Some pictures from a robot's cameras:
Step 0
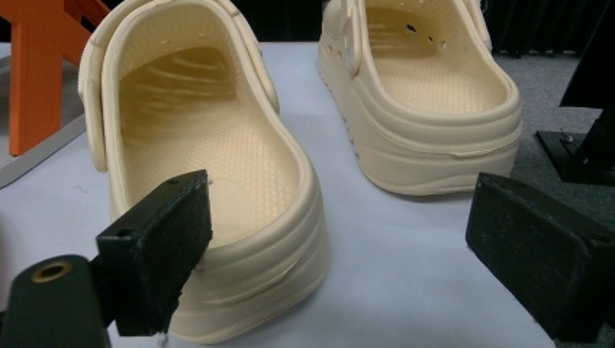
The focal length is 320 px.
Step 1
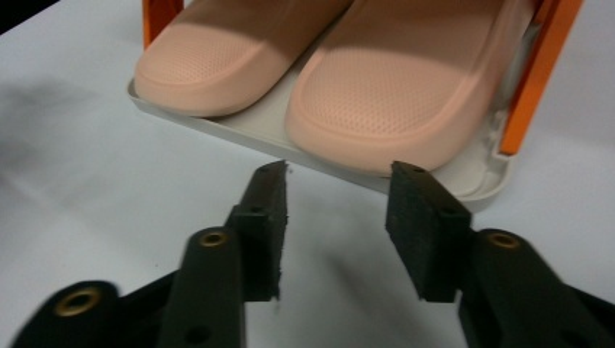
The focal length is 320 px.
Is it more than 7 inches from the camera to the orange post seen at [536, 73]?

no

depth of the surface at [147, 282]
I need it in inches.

5.4 inches.

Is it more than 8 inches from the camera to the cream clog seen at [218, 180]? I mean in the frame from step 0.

no

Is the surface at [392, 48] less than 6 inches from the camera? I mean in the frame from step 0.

no

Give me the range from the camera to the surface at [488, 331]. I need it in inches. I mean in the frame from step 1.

The camera is 2.4 inches from the surface at [488, 331].

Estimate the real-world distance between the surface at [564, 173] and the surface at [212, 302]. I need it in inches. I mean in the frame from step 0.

Close to 53.9 inches.

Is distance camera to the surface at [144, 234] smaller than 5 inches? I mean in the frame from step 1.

no

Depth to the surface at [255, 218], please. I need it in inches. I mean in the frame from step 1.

Looks like 2.9 inches.

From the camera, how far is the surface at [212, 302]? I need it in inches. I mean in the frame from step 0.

About 4.2 inches from the camera.

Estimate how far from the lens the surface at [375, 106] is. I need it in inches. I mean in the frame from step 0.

7.0 inches, roughly.

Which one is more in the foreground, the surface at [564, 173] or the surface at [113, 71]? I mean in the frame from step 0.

The surface at [113, 71] is closer.

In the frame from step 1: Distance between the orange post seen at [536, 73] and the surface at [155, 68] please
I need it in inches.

7.3 inches

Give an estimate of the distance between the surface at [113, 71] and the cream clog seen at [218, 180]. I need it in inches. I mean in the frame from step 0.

Just about 2.8 inches.

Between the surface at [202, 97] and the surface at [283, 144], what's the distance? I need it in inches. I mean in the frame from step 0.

I'd say 5.6 inches.

